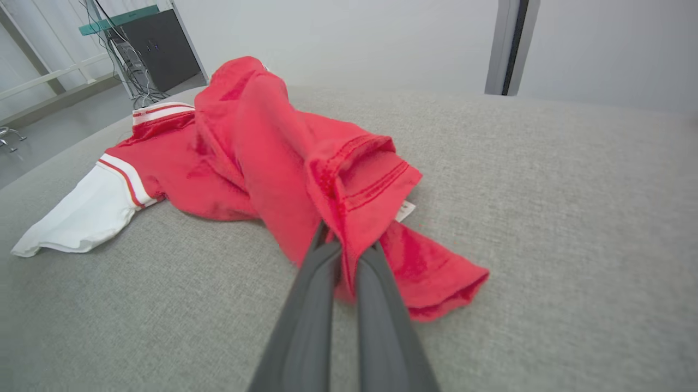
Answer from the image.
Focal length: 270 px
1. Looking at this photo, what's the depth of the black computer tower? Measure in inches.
69.2
